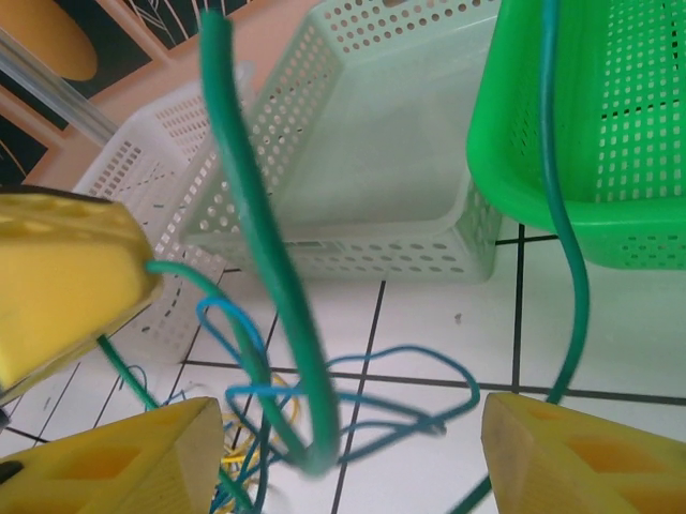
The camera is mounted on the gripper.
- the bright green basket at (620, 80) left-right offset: Right: 19.9 cm
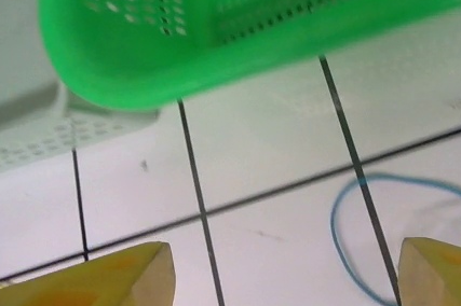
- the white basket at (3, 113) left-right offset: Left: 23.1 cm
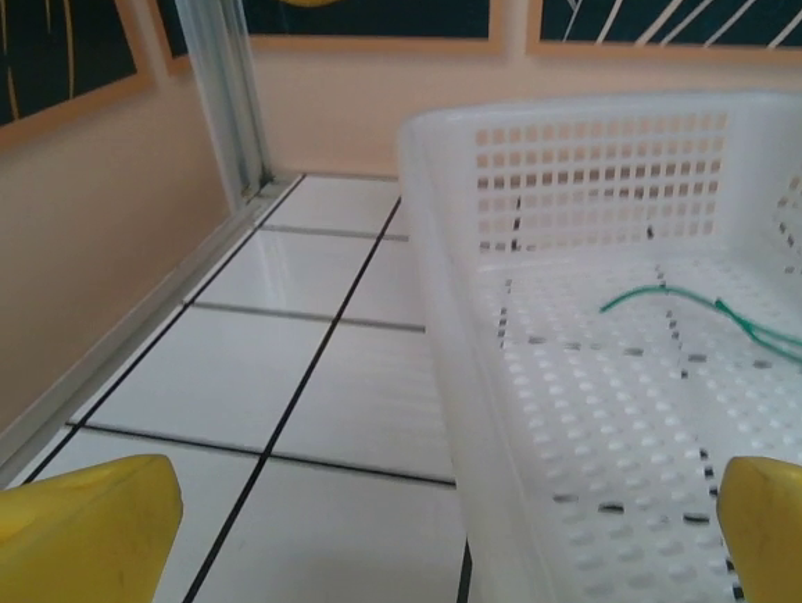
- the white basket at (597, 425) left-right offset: Right: 7.1 cm
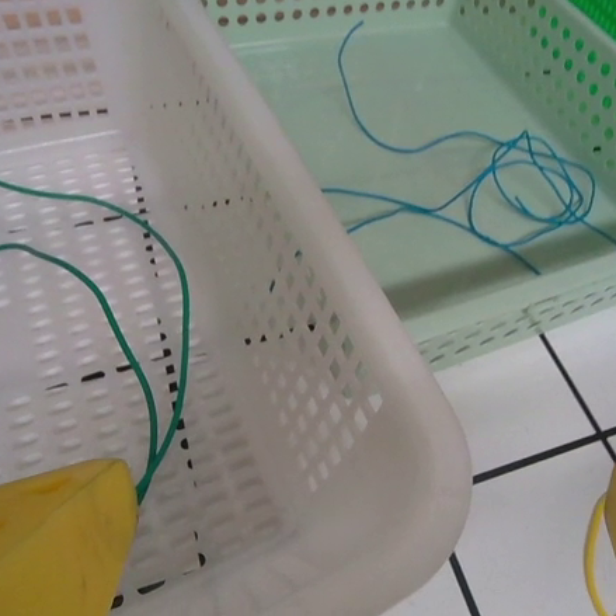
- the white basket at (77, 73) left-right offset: Left: 17.5 cm
